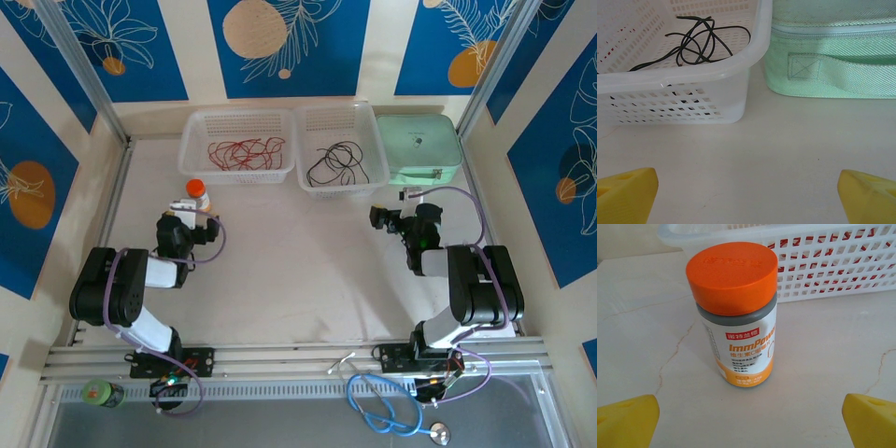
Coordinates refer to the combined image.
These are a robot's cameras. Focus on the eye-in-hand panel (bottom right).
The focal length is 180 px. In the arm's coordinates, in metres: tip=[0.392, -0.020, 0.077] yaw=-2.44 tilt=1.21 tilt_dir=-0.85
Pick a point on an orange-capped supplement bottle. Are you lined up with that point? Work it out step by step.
Orange-capped supplement bottle: at (737, 317)
Where the gripper would land if it went straight down: (754, 437)
Error right in the picture ≈ -0.005 m
Error up in the picture ≈ 0.036 m
Picture right, in the arm's axes = (cos(yaw), sin(yaw)) = (cos(-2.44), sin(-2.44)) = (-0.764, -0.645)
Picture up, in the arm's axes = (-sin(yaw), cos(yaw)) = (0.645, -0.764)
Move = error right × picture right + error up × picture up = -0.005 × (-0.764, -0.645) + 0.036 × (0.645, -0.764) = (0.027, -0.024) m
Goal = tip + move = (0.392, -0.020) + (0.027, -0.024) = (0.419, -0.044) m
Distance to move = √(0.027² + (-0.024)²) = 0.036 m
Lined up (within 0.02 m)? 0.036 ≥ 0.02, so no
